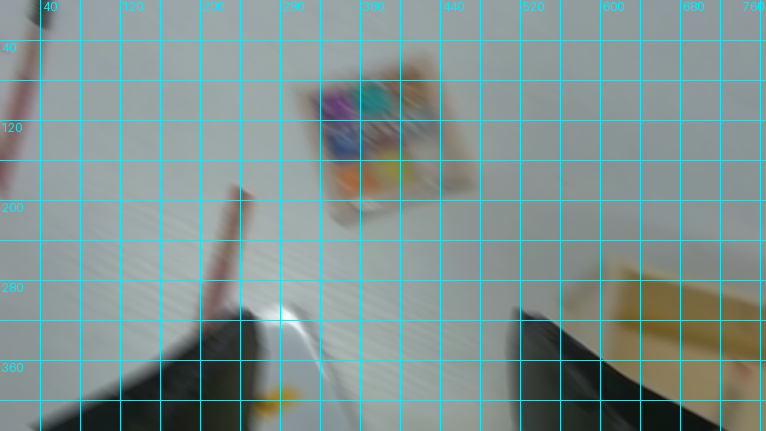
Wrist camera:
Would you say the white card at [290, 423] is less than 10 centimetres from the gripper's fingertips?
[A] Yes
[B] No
[B]
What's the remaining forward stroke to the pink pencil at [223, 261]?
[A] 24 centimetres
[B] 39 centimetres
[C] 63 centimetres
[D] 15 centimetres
[D]
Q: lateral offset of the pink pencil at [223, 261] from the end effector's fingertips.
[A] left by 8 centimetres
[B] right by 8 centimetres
[A]
